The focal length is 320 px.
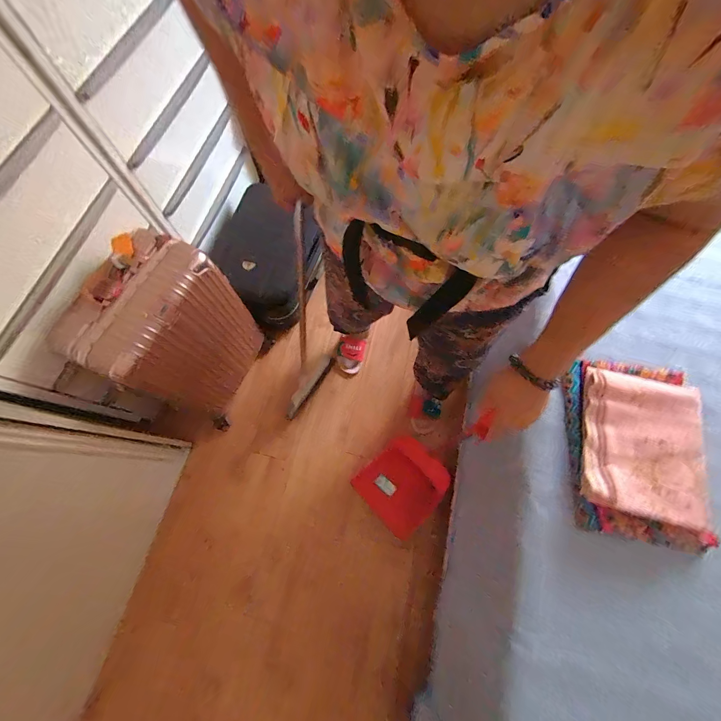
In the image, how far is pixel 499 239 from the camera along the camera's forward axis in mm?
260

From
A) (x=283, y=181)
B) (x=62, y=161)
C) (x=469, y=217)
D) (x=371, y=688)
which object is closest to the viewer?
(x=469, y=217)

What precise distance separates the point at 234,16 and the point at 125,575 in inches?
57.71

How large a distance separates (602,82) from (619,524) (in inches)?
30.96

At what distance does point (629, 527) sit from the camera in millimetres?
641

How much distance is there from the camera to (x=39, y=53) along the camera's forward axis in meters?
0.612

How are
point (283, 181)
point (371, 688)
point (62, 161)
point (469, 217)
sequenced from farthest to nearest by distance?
point (371, 688)
point (62, 161)
point (283, 181)
point (469, 217)

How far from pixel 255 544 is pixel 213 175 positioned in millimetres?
1328

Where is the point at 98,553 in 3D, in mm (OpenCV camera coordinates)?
(-833, 615, 1023)

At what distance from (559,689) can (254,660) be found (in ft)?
2.764

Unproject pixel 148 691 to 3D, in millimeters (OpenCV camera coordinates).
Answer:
(-653, 1022, 992)

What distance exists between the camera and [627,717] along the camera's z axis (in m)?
0.572

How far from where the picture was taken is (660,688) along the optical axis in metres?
0.570

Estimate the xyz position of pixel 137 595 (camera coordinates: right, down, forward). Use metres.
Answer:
(-0.722, 0.763, 1.042)

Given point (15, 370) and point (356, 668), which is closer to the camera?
point (15, 370)

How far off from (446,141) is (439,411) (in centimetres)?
113.0

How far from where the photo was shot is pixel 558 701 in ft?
2.131

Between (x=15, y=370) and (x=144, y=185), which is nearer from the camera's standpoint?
(x=15, y=370)

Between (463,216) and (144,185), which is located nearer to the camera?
(463,216)

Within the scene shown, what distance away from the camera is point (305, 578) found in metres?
1.063

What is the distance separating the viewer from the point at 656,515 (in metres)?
0.615

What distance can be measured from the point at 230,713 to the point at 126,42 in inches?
72.55

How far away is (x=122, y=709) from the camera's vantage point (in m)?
0.979
